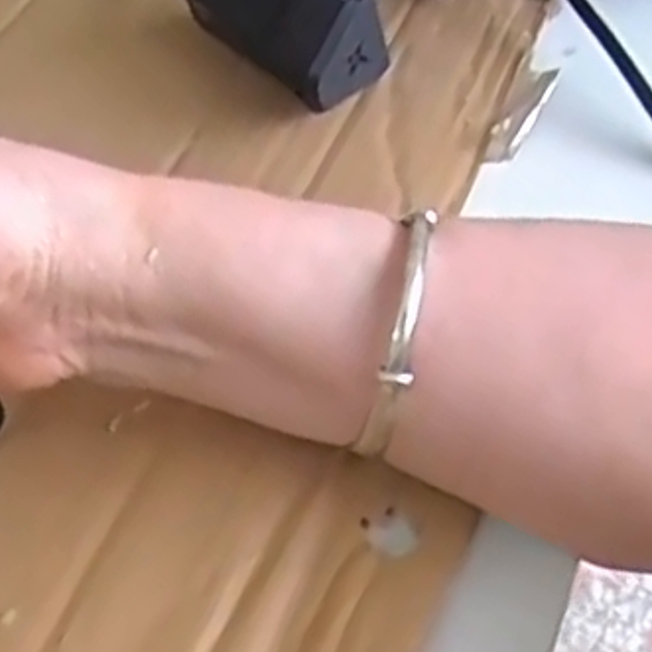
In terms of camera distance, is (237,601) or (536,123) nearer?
(237,601)

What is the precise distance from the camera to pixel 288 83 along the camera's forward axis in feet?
1.297

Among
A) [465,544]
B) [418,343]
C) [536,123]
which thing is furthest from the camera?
[536,123]

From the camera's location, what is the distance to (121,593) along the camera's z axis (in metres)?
0.299

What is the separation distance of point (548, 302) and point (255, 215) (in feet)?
0.232

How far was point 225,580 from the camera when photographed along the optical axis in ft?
0.982

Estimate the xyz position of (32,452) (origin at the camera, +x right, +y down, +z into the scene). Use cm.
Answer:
(-7.6, 3.2, 32.1)

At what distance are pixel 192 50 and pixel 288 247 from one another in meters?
0.173

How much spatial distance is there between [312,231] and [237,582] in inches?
3.49

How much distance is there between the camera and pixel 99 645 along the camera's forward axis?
293mm

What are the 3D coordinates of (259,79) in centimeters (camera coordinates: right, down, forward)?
(-2.3, -8.4, 40.8)

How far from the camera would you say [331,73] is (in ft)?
1.230

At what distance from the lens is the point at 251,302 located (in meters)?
0.274

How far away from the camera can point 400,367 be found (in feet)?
0.887

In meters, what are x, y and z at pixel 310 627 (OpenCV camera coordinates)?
(-0.004, 0.072, 0.292)

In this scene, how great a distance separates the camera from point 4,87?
1.393ft

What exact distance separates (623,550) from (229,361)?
0.104 meters

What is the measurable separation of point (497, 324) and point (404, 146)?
133 mm

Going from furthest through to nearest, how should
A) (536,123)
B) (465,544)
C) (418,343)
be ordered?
1. (536,123)
2. (465,544)
3. (418,343)

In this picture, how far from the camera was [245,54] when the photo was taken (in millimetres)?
411

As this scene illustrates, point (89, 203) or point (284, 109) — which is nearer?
point (89, 203)

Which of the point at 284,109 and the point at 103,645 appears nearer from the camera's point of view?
the point at 103,645

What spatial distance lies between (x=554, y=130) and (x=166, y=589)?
0.647 feet
